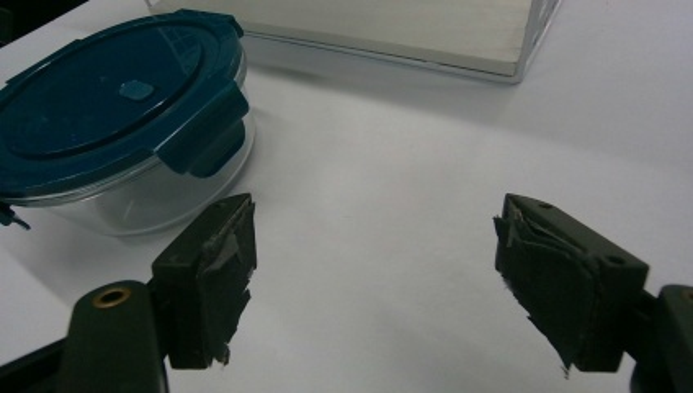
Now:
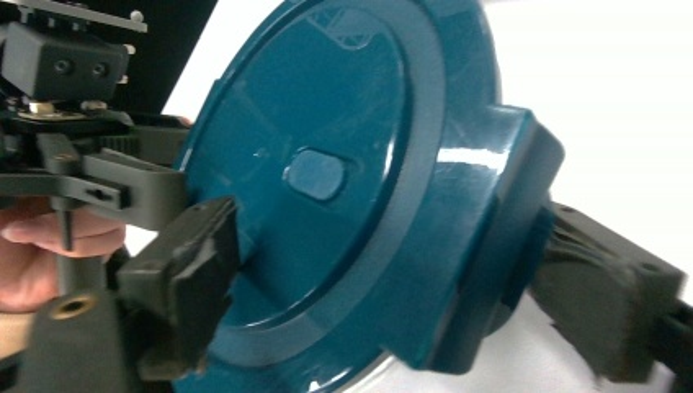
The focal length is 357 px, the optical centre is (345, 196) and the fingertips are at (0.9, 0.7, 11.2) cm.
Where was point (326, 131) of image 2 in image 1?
[149, 75]
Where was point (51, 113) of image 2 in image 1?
out of view
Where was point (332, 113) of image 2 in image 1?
[153, 68]
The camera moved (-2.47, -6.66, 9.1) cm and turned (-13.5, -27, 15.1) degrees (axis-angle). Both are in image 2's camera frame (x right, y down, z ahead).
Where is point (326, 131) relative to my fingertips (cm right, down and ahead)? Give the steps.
Match in image 1: (149, 75)
Lens distortion: small
Corrected for the turn = (149, 75) rotated by (13.5, 27, -15.1) degrees = (292, 31)
Parallax in y = 31 − 131 = -100 px
Pixels from centre = 31 − 196 = -165 px
Depth = (focal length × move down − pixels from centre × move ahead) ÷ parallax = (357 × (-6.66) − (-165) × 9.1) ÷ (-100) = (-2377.62 − (-1501.5)) ÷ (-100) = -876.12 ÷ (-100) = 8.8 cm
Right of the camera = (x − centre x) × depth ÷ focal length = (326 − 345) × 8.8 ÷ 357 = -0.5 cm
Down from the camera = (y − centre y) × depth ÷ focal length = (131 − 196) × 8.8 ÷ 357 = -1.6 cm
Offset = (right, down, depth) − fingertips = (-0.5, -1.6, 8.8) − (0.9, 0.7, 11.2) = (-1.4, -2.3, -2.4) cm
Between the fingers? no
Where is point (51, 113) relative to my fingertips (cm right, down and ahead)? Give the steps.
Match in image 1: out of view, so can't triangulate
Depth ≈ 17.9 cm
Right of the camera ≈ -14.9 cm
Down from the camera ≈ -4.2 cm
Offset = (right, down, depth) − fingertips = (-14.9, -4.2, 17.9) − (0.9, 0.7, 11.2) = (-15.8, -4.9, 6.7) cm
Between the fingers? no
